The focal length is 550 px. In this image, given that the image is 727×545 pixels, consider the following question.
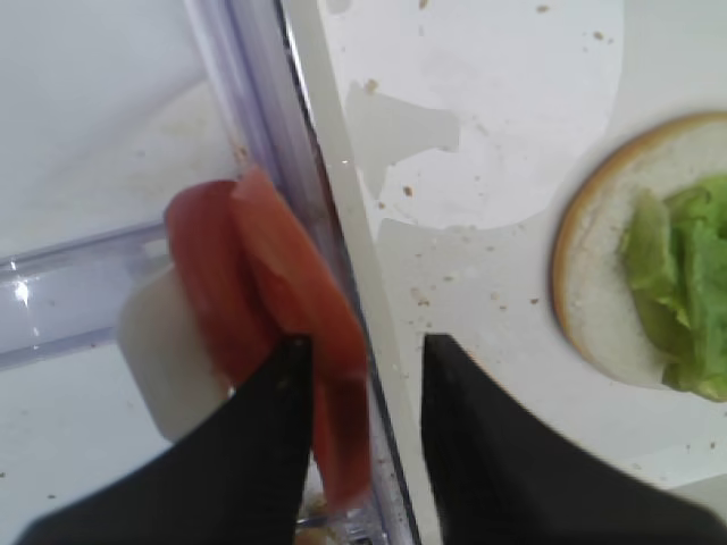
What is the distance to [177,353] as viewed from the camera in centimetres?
12.4

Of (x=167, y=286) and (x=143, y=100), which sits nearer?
(x=167, y=286)

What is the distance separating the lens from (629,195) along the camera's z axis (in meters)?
0.16

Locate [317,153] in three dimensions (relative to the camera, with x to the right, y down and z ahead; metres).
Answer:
(-0.014, -0.027, 0.162)

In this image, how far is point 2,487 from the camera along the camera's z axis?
0.654ft

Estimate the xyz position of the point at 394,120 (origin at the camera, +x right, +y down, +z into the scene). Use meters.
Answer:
(0.008, -0.036, 0.159)

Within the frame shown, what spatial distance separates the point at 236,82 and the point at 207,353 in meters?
0.07

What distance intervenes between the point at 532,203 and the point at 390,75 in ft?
0.20

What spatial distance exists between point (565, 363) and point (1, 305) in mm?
187

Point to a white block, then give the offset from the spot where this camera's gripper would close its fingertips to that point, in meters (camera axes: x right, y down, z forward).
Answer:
(158, 363), offset (-0.045, -0.003, -0.002)

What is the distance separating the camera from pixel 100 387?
0.19 meters

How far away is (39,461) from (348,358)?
0.15 meters

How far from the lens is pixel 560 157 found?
0.17 meters

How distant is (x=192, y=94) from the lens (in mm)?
152

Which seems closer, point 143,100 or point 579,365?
point 143,100

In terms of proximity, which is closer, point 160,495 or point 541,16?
point 160,495

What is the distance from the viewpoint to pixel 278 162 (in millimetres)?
162

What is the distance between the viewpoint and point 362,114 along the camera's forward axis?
0.517 ft
